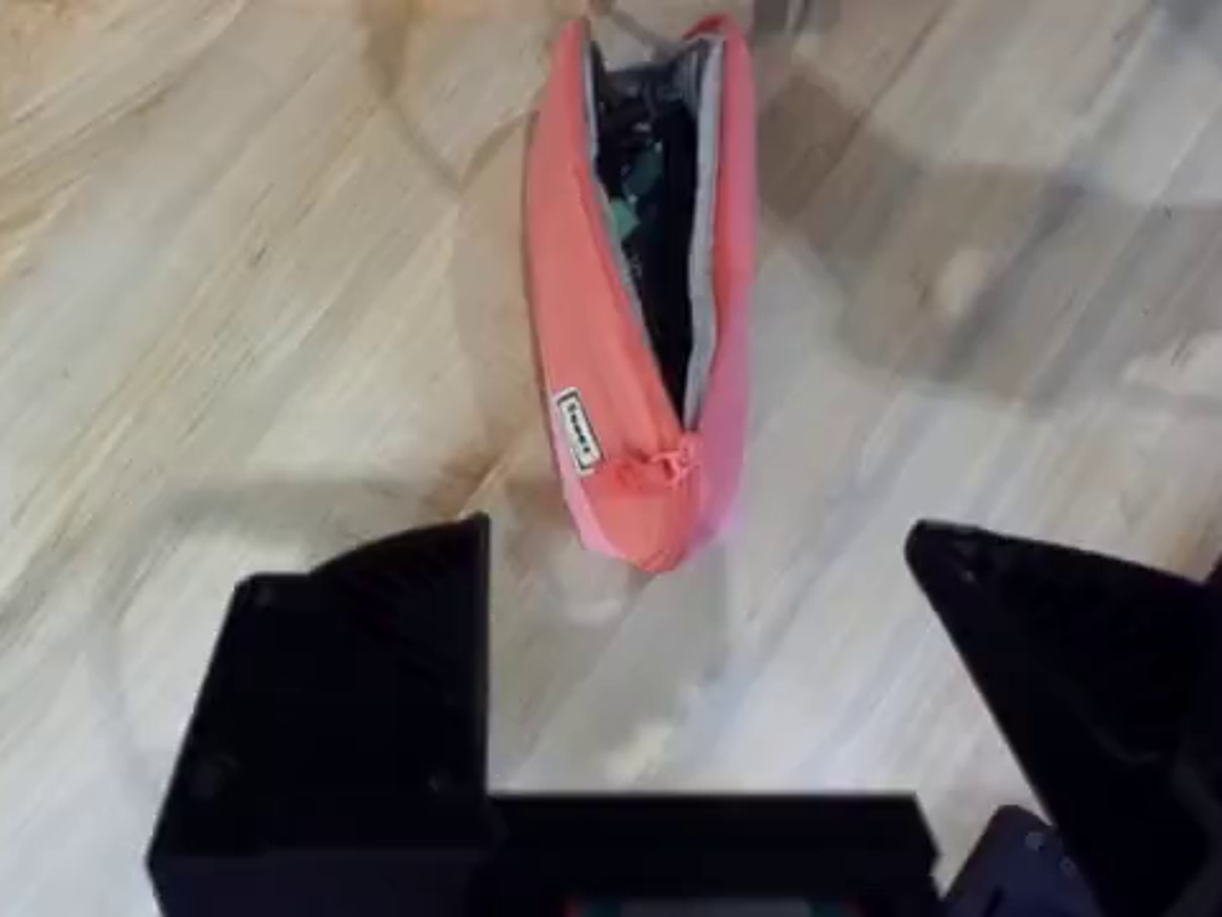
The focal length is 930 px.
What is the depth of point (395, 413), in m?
0.43
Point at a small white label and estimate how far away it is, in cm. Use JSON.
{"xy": [568, 406], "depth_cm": 39.7}
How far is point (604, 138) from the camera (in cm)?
41.6
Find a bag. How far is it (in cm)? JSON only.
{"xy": [642, 194], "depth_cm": 42.2}
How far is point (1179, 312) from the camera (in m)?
0.47
